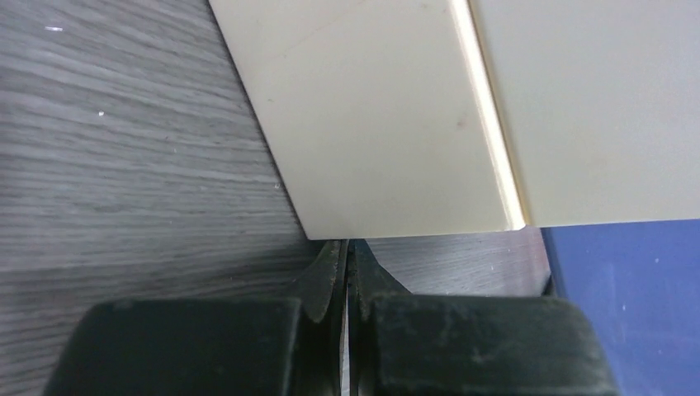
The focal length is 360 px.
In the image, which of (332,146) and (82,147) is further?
(332,146)

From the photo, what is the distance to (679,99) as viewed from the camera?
0.236 feet

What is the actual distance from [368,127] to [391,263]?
0.09m

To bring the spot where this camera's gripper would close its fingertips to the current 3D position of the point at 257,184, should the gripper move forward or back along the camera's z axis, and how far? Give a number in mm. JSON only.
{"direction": "back", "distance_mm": 23}

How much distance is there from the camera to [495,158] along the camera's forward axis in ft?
0.30

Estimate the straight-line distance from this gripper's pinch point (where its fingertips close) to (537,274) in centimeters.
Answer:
30.3

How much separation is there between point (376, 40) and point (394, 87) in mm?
13

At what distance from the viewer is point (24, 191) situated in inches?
3.13

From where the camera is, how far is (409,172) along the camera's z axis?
0.10 meters

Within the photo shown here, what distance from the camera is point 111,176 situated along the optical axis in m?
0.09

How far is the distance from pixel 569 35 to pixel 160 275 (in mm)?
117

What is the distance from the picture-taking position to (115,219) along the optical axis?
0.09 m

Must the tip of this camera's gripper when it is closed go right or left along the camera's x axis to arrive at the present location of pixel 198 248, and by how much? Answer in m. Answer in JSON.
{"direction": "left", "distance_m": 0.043}

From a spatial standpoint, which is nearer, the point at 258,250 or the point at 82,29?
the point at 82,29

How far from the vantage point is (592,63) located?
0.250 ft

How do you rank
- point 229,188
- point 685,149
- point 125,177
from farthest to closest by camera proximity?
point 229,188 > point 125,177 > point 685,149

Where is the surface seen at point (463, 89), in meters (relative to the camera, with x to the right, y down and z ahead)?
(0.028, -0.027, 0.087)

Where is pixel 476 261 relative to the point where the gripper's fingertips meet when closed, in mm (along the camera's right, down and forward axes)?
(95, 26, 109)

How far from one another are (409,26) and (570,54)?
0.04 m

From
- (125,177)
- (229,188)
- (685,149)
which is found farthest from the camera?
(229,188)

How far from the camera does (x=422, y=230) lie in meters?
0.11

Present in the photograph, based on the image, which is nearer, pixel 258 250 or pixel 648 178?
pixel 648 178

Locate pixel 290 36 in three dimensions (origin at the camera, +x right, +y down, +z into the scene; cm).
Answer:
(-1.7, -4.9, 10.5)

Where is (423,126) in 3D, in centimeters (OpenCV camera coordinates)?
(2.0, -2.0, 9.6)

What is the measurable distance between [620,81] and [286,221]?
4.17 inches

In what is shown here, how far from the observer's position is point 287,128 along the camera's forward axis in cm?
12.1

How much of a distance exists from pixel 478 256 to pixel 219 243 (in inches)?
8.05
